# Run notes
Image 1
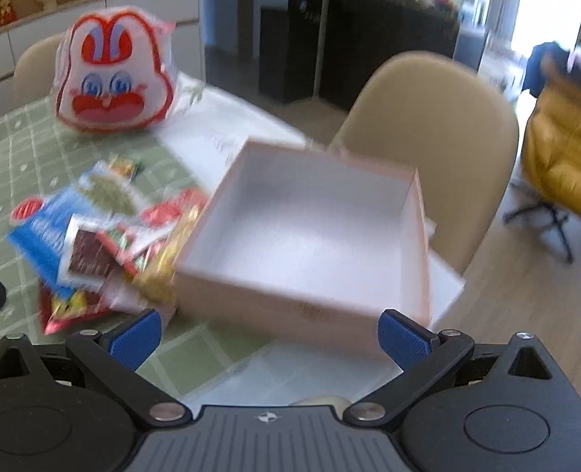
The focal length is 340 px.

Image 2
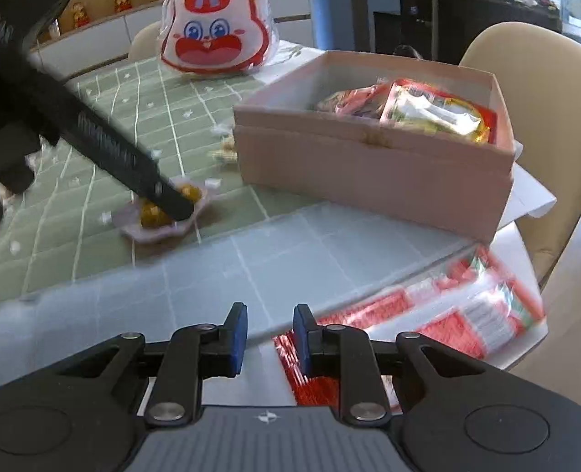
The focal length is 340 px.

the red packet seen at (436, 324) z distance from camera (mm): 154
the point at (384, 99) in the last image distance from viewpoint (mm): 292
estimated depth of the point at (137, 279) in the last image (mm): 207
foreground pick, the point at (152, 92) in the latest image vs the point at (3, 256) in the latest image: point at (3, 256) in the latest image
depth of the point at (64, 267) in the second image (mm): 219
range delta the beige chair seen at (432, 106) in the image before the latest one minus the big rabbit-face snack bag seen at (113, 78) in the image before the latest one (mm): 200
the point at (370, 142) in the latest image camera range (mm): 203
